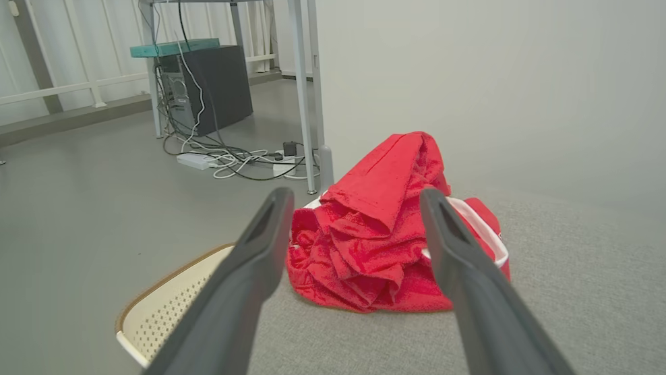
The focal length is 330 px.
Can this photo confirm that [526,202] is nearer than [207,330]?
No

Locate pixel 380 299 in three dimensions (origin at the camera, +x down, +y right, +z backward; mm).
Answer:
(97, 42, -286)

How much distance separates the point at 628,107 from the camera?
0.543m

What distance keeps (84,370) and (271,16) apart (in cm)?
332.8

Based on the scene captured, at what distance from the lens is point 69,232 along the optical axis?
1241mm

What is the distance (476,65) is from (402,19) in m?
0.202

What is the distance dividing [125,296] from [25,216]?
81.4 centimetres

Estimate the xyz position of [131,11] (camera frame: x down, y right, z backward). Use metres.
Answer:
(-1.221, -1.393, -2.356)

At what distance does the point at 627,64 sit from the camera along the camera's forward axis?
52.0 centimetres

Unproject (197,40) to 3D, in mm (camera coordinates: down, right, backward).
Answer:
(-769, -708, -1775)

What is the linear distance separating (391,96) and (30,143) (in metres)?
2.572

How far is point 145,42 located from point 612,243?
2.061 meters

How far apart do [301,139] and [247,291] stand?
5.634 ft

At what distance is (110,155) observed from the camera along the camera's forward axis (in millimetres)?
1901

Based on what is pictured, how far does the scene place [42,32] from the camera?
2.054 meters

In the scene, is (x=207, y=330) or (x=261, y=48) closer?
(x=207, y=330)

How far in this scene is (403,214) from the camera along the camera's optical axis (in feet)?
0.991

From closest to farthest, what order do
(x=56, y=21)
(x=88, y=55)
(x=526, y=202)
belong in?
(x=526, y=202) → (x=56, y=21) → (x=88, y=55)

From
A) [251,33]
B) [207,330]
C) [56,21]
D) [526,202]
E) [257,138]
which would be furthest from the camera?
[251,33]

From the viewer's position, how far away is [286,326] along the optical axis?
0.953 feet

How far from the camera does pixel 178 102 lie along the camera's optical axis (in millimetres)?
1844

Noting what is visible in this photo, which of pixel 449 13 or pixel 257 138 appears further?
pixel 257 138

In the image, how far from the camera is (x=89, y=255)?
1104 millimetres
